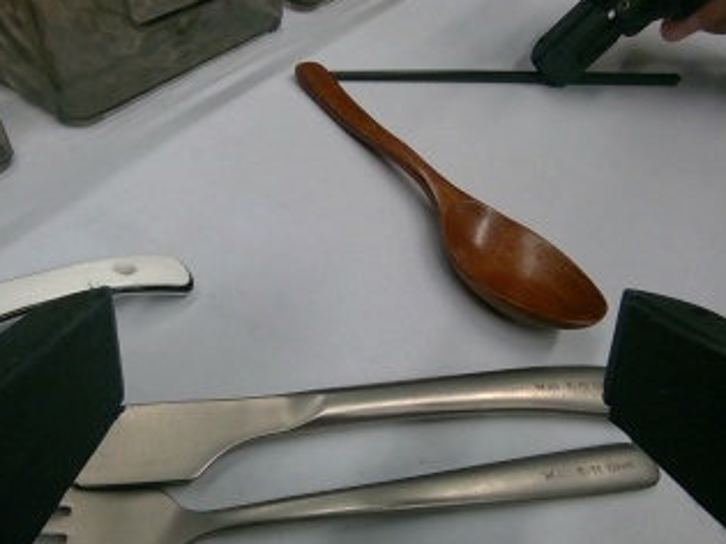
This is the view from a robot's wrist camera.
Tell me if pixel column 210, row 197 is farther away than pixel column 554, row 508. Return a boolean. true
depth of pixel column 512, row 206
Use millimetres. Estimated at 224 mm.
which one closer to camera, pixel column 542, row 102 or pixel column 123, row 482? The nearer one is pixel column 123, row 482.
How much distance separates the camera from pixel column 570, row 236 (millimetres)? About 218 mm from the camera.
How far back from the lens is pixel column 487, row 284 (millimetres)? It's 172 mm away.
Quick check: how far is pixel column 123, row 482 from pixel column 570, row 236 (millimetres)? 189 mm or so.
